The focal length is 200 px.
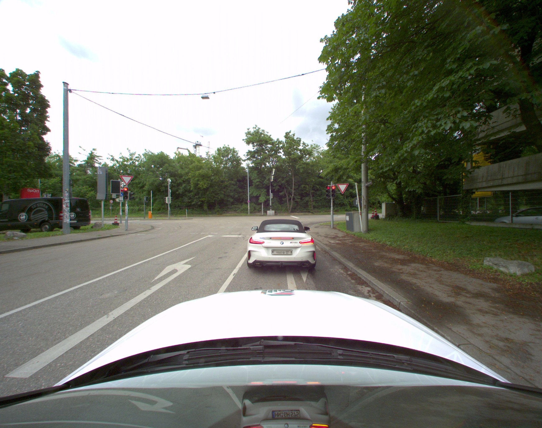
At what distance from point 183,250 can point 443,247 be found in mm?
9138

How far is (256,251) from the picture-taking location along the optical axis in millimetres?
5084

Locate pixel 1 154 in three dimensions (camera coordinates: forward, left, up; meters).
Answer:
(18.69, 25.23, 5.27)

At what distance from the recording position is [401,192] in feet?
60.5

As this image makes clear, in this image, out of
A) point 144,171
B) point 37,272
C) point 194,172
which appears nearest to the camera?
point 37,272

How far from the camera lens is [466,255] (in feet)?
18.1

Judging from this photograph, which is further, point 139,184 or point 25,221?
point 139,184

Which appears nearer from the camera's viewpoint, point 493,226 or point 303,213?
point 493,226

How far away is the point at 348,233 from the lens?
12.2 m

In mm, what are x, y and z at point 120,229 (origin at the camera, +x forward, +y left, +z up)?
(16187, 12334, -1313)

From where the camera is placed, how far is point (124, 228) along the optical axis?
17.0 m

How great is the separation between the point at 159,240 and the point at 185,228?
638 centimetres

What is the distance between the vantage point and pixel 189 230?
50.3ft

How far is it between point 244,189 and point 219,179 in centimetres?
600

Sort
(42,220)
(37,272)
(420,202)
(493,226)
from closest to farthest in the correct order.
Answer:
(37,272), (493,226), (42,220), (420,202)

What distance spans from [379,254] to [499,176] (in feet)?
33.3

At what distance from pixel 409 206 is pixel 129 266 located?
22.5 meters

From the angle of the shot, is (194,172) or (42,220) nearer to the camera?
(42,220)

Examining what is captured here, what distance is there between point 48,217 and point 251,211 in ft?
97.3

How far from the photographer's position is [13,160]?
1769cm

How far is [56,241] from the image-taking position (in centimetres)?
1001

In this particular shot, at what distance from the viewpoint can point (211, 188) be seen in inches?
1531

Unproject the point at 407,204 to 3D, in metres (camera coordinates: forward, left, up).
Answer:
(19.92, -13.05, 0.78)
